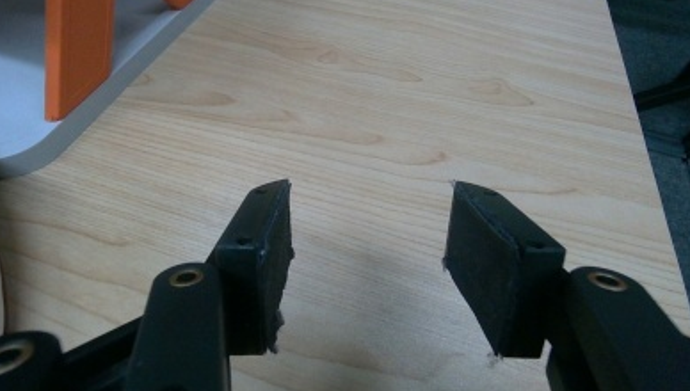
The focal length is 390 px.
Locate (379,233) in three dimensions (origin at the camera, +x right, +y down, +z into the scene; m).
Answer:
(0.015, 0.017, 0.168)

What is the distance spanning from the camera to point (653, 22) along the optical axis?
1.506 m

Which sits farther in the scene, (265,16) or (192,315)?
(265,16)

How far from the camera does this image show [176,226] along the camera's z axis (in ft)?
0.524

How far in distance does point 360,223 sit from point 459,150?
71mm

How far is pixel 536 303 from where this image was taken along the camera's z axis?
76 millimetres

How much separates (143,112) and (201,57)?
2.11 inches

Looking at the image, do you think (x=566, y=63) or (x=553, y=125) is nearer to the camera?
(x=553, y=125)

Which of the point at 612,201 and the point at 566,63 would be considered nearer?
the point at 612,201

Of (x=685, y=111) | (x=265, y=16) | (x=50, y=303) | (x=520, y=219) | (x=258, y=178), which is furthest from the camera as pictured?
(x=685, y=111)

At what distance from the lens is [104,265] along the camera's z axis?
0.147 m

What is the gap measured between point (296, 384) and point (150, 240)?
0.082 meters

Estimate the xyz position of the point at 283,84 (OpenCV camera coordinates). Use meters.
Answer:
(-0.035, -0.063, 0.219)

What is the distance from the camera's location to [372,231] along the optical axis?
168 millimetres

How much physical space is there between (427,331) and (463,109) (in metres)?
0.131

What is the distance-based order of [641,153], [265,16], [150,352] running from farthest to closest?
[265,16], [641,153], [150,352]

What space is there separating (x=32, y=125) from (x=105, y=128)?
2.9cm

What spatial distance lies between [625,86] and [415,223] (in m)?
0.183

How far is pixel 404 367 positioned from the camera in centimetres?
13.7

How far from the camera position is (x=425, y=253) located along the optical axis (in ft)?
0.541

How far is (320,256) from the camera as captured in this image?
0.521 feet

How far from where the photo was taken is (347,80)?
22.7cm

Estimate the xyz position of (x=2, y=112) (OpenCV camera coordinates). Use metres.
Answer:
(-0.159, -0.038, 0.172)
